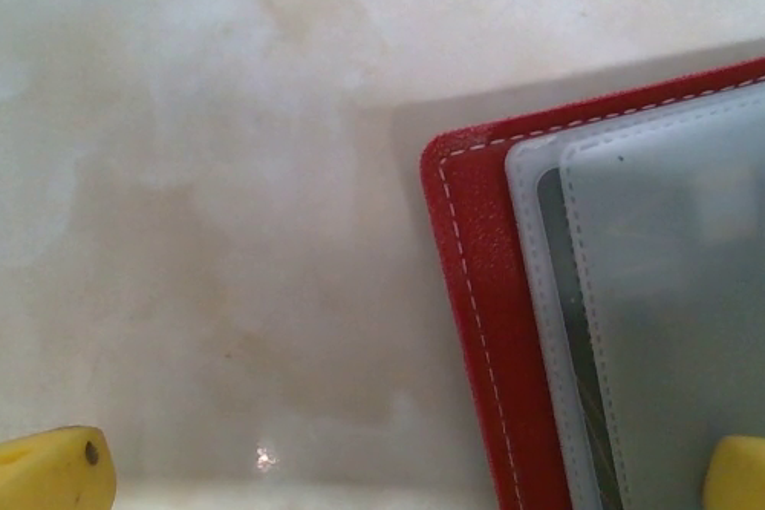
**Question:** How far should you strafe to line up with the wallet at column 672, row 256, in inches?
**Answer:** Right: 1.5 in.

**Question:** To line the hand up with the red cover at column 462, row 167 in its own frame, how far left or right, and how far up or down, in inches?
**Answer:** Right: 0.3 in; up: 1.7 in.

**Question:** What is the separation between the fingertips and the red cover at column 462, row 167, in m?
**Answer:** 0.046 m.

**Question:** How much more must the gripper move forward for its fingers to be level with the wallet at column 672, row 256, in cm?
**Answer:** 0.8 cm.

